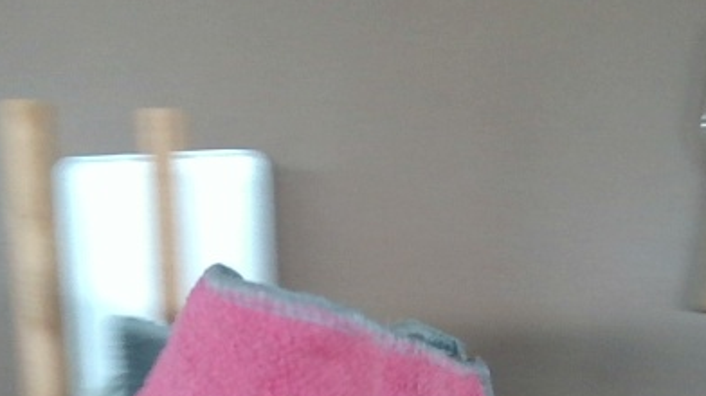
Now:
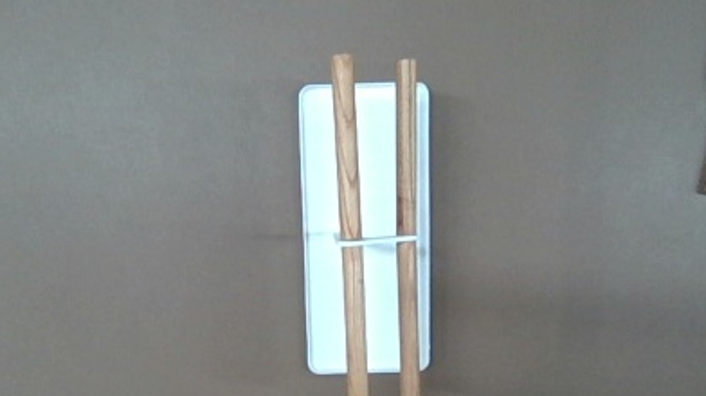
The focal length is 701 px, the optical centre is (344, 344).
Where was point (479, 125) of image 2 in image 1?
[342, 214]
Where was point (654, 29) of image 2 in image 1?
[604, 66]
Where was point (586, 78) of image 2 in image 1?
[503, 140]
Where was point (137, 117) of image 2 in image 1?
out of view
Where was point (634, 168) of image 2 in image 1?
[587, 274]
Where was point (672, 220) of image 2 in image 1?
[652, 353]
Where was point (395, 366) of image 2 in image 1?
out of view
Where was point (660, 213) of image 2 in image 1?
[631, 342]
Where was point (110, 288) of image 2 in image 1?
out of view
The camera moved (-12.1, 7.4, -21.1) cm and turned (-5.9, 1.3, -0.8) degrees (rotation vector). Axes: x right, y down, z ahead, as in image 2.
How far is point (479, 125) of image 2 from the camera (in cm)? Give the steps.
Match in image 1: (342, 214)
Lens distortion: small
With the camera's turn undone = (342, 214) rotated by (5.9, -1.3, 0.8) degrees = (328, 137)
Parallax in x = 328 - 479 = -151 px
Pixels from centre = 328 - 344 = -16 px
Depth = (focal length * move right - pixels from centre * move ahead) / parallax = (701 * (-12.1) - (-16) * (-21.1)) / (-151) = (-8482.1 - 337.6) / (-151) = -8819.7 / (-151) = 58.4 cm
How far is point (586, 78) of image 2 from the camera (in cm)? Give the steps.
Match in image 1: (503, 140)
Lens distortion: small
With the camera's turn undone = (503, 140) rotated by (5.9, -1.3, 0.8) degrees = (495, 62)
Parallax in x = 495 - 586 = -91 px
Pixels from centre = 495 - 344 = 151 px
Depth = (focal length * move right - pixels from centre * move ahead) / parallax = (701 * (-12.1) - 151 * (-21.1)) / (-91) = (-8482.1 - (-3186.1)) / (-91) = -5296 / (-91) = 58.2 cm
